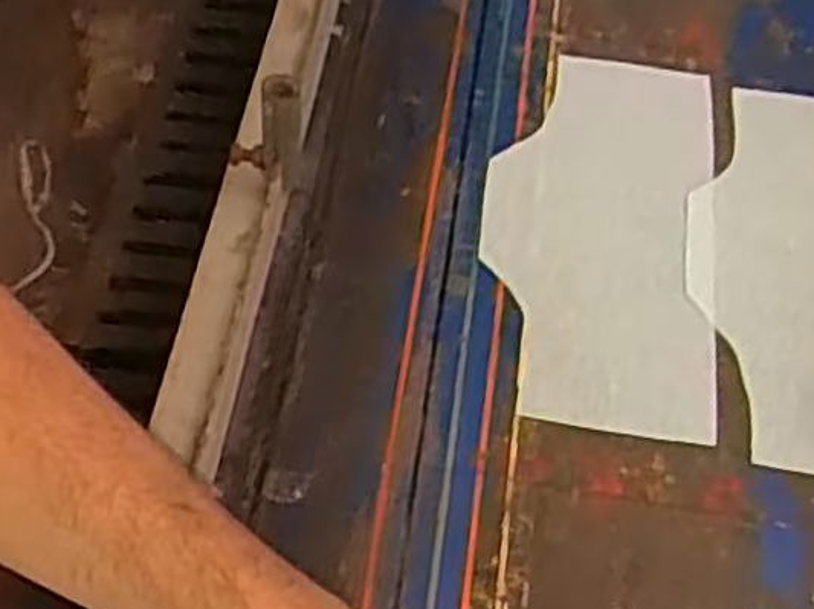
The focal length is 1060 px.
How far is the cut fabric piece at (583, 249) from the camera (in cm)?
63.0
